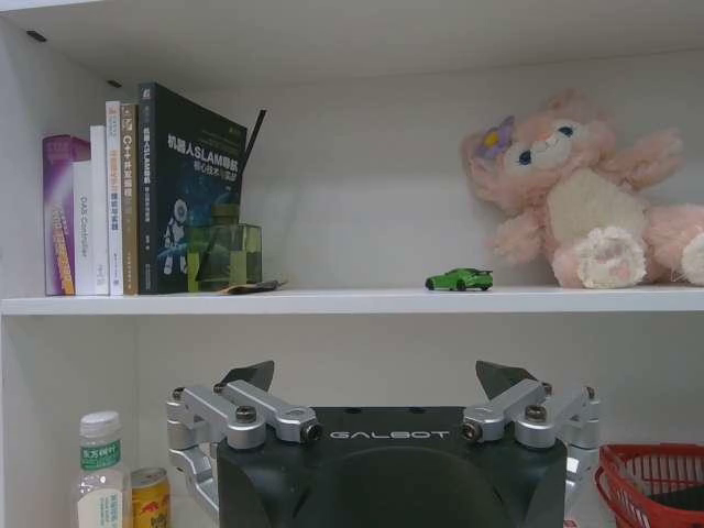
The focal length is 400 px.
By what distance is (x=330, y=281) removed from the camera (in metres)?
0.666

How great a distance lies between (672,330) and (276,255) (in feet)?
2.062

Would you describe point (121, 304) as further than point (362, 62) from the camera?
No

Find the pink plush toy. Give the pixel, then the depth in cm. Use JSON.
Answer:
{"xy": [578, 198], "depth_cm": 51.5}

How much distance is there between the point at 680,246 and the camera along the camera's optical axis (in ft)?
1.461

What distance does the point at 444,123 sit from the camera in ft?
2.063

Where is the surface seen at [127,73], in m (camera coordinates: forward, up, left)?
(0.624, 0.294, 0.337)

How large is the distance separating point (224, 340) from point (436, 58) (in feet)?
1.863

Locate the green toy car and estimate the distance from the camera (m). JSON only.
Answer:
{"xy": [459, 279], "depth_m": 0.448}

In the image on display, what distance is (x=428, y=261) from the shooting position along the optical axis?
63.8 centimetres

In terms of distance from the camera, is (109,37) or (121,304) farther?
(109,37)

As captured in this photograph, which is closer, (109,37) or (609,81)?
(109,37)

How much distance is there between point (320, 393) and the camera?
678 mm

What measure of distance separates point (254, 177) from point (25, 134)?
31.2 centimetres

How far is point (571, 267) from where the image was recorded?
1.522 feet

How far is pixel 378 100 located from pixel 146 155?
36.1 centimetres

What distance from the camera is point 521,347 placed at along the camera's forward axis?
63.1cm

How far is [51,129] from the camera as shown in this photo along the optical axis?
0.555 metres

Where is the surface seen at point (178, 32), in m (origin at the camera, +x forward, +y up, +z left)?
(0.519, 0.297, 0.213)
